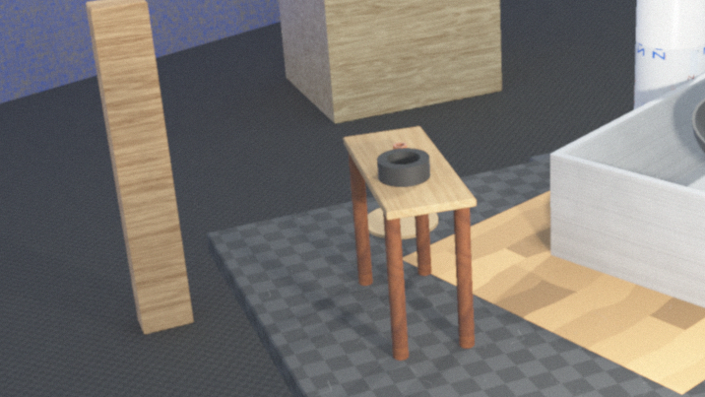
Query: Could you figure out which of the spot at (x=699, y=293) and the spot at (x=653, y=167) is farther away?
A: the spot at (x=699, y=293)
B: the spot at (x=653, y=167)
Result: B
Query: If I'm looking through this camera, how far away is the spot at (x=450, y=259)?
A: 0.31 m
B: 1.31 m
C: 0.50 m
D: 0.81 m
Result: B
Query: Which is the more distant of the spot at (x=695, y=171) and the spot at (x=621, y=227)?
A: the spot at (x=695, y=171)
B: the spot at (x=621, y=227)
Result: A
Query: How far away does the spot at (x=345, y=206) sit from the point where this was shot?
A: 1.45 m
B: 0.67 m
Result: A
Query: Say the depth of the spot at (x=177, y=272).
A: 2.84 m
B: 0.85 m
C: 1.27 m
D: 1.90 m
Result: A
